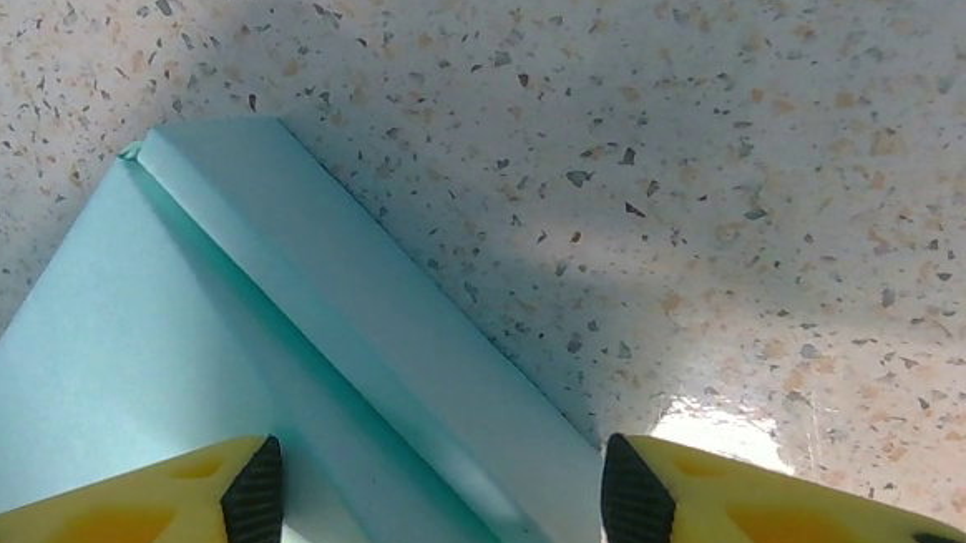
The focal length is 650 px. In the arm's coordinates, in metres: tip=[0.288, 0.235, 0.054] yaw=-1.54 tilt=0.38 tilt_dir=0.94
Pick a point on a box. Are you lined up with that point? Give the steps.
Box: at (369, 337)
Going straight down, the gripper lands at: (472, 421)
Offset right in the image ≈ -0.016 m
Offset up in the image ≈ 0.014 m
Image right, in the arm's axes = (cos(yaw), sin(yaw)) = (cos(-1.54), sin(-1.54)) = (0.031, -1.000)
Image up, in the arm's axes = (-sin(yaw), cos(yaw)) = (1.000, 0.031)
Move = offset right · image right + offset up · image up = -0.016 · (0.031, -1.000) + 0.014 · (1.000, 0.031) = (0.014, 0.016) m
Target = tip + move = (0.288, 0.235) + (0.014, 0.016) = (0.302, 0.251) m
Distance to move = √(0.014² + 0.016²) = 0.021 m
Lined up (within 0.02 m)? 0.021 ≥ 0.02, so no
